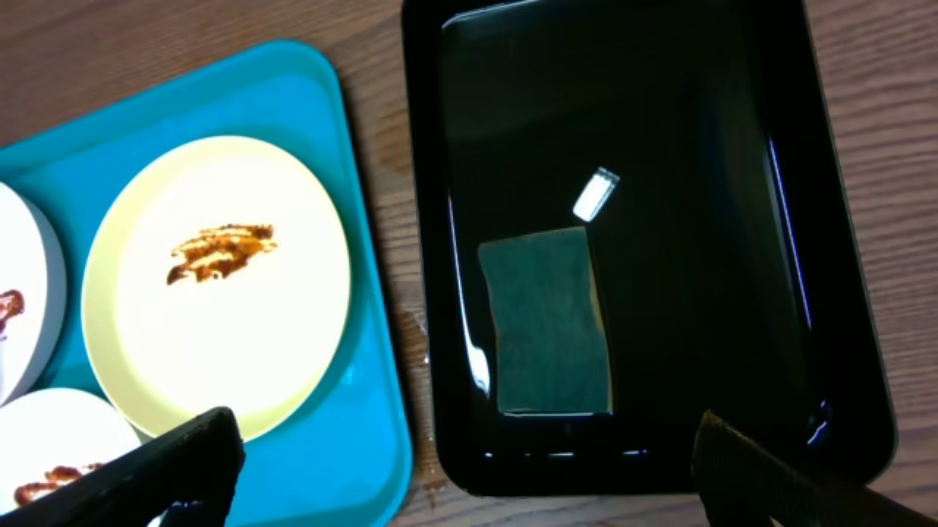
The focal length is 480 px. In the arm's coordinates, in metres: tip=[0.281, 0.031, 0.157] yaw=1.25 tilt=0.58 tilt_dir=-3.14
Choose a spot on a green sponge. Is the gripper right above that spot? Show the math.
Green sponge: pixel (554, 381)
Going straight down, the gripper lands at: (528, 363)
Gap right in the picture ≈ 0.013 m
Gap up in the picture ≈ -0.008 m
Picture right, in the arm's axes = (cos(yaw), sin(yaw)) = (cos(1.25), sin(1.25)) = (0.315, 0.949)
Picture up, in the arm's axes = (-sin(yaw), cos(yaw)) = (-0.949, 0.315)
Move = gap right · picture right + gap up · picture up = 0.013 · (0.315, 0.949) + (-0.008) · (-0.949, 0.315) = (0.012, 0.010) m
Target = tip + move = (0.281, 0.031) + (0.012, 0.010) = (0.293, 0.041) m
Length of the move = √(0.012² + 0.010²) = 0.016 m
Lined up (within 0.02 m)? 0.016 < 0.02, so yes
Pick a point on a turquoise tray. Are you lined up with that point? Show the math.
Turquoise tray: pixel (330, 466)
Going straight down, the gripper lands at: (528, 363)
Gap right in the picture ≈ -0.114 m
Gap up in the picture ≈ -0.062 m
Picture right, in the arm's axes = (cos(yaw), sin(yaw)) = (cos(1.25), sin(1.25)) = (0.315, 0.949)
Picture up, in the arm's axes = (-sin(yaw), cos(yaw)) = (-0.949, 0.315)
Move = gap right · picture right + gap up · picture up = -0.114 · (0.315, 0.949) + (-0.062) · (-0.949, 0.315) = (0.023, -0.128) m
Target = tip + move = (0.281, 0.031) + (0.023, -0.128) = (0.304, -0.097) m
Length of the move = √(0.023² + (-0.128)²) = 0.130 m
Lined up (within 0.02 m)? 0.130 ≥ 0.02, so no
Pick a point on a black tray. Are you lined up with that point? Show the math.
Black tray: pixel (496, 191)
Going straight down, the gripper lands at: (528, 363)
Gap right in the picture ≈ -0.017 m
Gap up in the picture ≈ 0.096 m
Picture right, in the arm's axes = (cos(yaw), sin(yaw)) = (cos(1.25), sin(1.25)) = (0.315, 0.949)
Picture up, in the arm's axes = (-sin(yaw), cos(yaw)) = (-0.949, 0.315)
Move = gap right · picture right + gap up · picture up = -0.017 · (0.315, 0.949) + 0.096 · (-0.949, 0.315) = (-0.096, 0.014) m
Target = tip + move = (0.281, 0.031) + (-0.096, 0.014) = (0.185, 0.045) m
Length of the move = √((-0.096)² + 0.014²) = 0.097 m
Lined up (within 0.02 m)? 0.097 ≥ 0.02, so no
